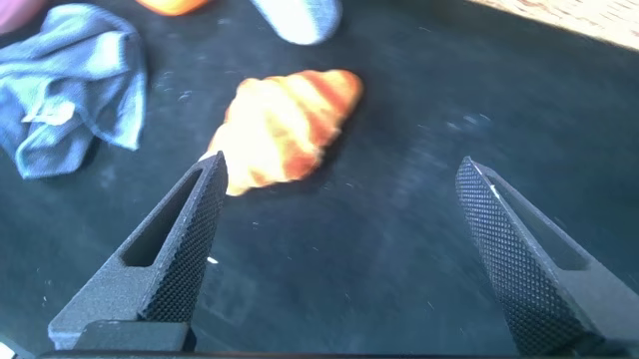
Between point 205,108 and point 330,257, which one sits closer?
point 330,257

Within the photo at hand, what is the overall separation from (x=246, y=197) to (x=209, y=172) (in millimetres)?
168

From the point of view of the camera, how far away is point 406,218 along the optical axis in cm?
25.1

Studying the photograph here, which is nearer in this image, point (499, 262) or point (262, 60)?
point (499, 262)

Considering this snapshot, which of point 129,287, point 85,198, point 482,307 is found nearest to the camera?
point 129,287

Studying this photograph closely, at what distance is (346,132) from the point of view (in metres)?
0.260

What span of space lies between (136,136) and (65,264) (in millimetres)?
156

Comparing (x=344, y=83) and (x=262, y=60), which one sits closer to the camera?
(x=344, y=83)

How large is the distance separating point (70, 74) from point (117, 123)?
0.052m

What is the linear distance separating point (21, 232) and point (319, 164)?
330 mm

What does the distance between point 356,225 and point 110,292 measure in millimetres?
204

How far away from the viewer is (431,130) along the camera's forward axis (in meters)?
0.245

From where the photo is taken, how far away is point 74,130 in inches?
11.34

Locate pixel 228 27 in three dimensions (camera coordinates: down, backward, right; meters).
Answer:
(-0.136, -0.281, -0.077)

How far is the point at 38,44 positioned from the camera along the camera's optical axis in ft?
0.866

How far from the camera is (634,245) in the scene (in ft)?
0.709

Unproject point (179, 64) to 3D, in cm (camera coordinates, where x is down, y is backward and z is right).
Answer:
(-10.8, -29.3, -12.5)

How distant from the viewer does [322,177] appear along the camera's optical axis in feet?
0.871

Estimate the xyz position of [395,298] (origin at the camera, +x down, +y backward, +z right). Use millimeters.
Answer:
(91, -254, 62)

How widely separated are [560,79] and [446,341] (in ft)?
0.680

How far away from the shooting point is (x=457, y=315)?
24.3 centimetres

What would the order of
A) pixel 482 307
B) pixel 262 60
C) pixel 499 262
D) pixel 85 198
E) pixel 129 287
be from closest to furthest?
pixel 129 287 → pixel 499 262 → pixel 482 307 → pixel 262 60 → pixel 85 198

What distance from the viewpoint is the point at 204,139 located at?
0.289 m
